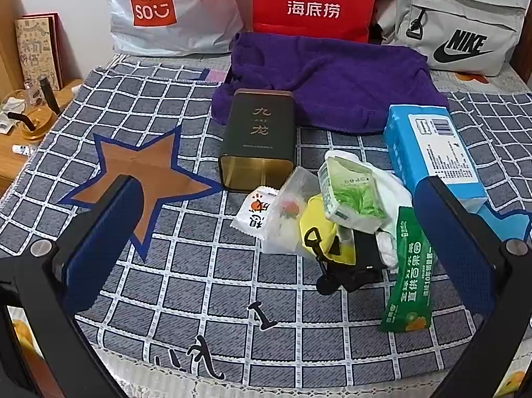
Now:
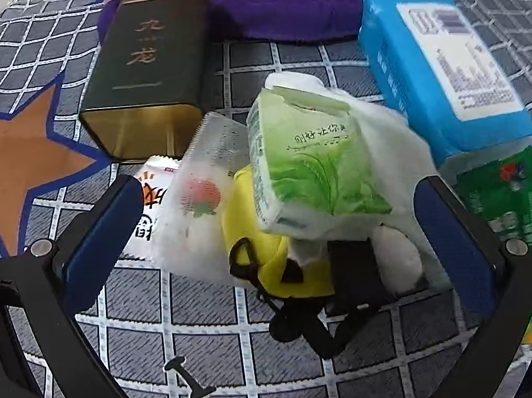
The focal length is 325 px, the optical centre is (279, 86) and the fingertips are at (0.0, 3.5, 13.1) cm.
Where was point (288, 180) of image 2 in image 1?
[342, 195]
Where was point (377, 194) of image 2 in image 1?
[380, 210]
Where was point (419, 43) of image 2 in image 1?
[417, 140]
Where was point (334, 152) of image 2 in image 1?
[362, 189]
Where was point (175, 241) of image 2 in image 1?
[273, 229]
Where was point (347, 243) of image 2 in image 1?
[364, 233]
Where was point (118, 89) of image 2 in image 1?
[246, 147]
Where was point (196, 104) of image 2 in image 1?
[292, 161]
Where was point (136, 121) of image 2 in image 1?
[244, 167]
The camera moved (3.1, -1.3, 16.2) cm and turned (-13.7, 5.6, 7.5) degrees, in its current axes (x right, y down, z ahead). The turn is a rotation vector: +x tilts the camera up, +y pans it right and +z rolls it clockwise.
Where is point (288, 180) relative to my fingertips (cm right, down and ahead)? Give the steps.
Same point in image 1: (342, 195)
Lens distortion: too large to triangulate
Depth ≈ 12.0 cm
Right of the camera = (x - centre x) × depth / focal length = (288 - 279) × 12.0 / 325 = 0.3 cm
Down from the camera = (y - centre y) × depth / focal length = (180 - 86) × 12.0 / 325 = 3.5 cm
Offset = (right, down, depth) - fingertips = (0.3, 3.5, 12.0) - (0.0, 3.5, 13.1) = (0.3, 0.0, -1.1) cm
Between the fingers? yes
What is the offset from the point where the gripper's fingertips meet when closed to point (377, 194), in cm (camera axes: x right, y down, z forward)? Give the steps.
Same point in image 1: (380, 210)
Lens distortion: too large to triangulate
Depth ≈ 12.7 cm
Right of the camera ≈ 4.1 cm
Down from the camera ≈ 4.6 cm
Offset = (right, down, depth) - fingertips = (4.1, 4.6, 12.7) - (0.0, 3.5, 13.1) = (4.1, 1.1, -0.4) cm
Between the fingers? maybe
